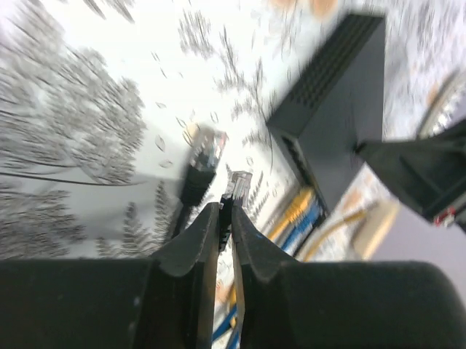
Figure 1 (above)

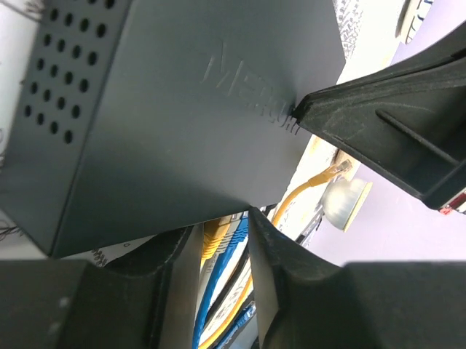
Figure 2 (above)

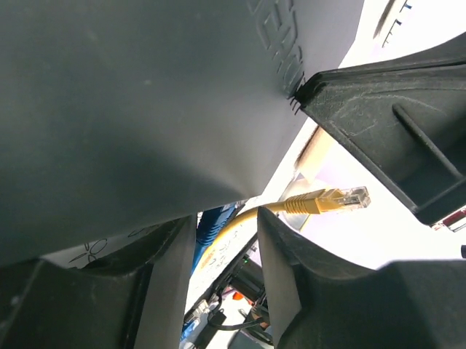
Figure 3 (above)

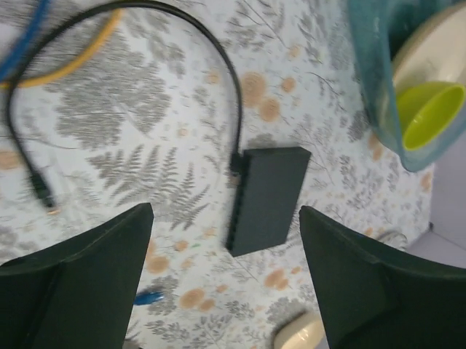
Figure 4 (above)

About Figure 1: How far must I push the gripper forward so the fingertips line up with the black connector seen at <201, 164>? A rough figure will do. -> The forward offset of the black connector seen at <201, 164> from the gripper's fingertips along the approach axis is 2 cm.
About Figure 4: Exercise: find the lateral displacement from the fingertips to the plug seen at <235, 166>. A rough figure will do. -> The off-center distance of the plug seen at <235, 166> from the gripper centerline is 1 cm right.
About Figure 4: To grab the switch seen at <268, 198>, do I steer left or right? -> Relative to the gripper, the switch seen at <268, 198> is on the right.
